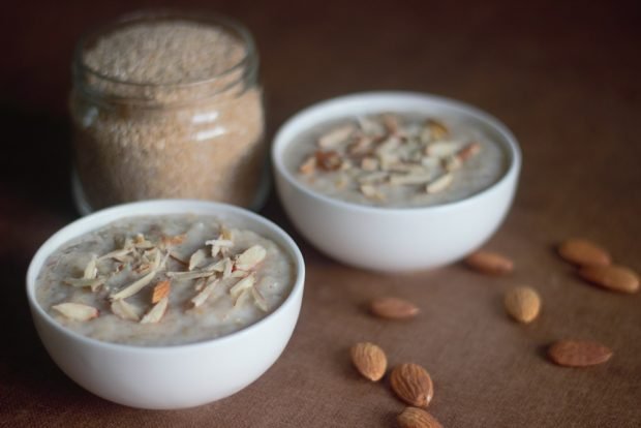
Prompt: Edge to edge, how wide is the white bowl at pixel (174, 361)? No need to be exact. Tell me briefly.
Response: 0.09 m

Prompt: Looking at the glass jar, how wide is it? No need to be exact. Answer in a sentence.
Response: That'd be about 0.08 m.

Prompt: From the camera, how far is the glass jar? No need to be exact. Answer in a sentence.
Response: It's roughly 0.58 m from the lens.

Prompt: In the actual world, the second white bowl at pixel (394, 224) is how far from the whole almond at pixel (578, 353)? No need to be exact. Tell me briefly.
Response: Approximately 0.09 m.

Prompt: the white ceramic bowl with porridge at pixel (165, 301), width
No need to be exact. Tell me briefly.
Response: 0.10 m or so.

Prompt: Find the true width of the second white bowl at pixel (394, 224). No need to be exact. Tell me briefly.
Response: Best guess: 0.10 m.

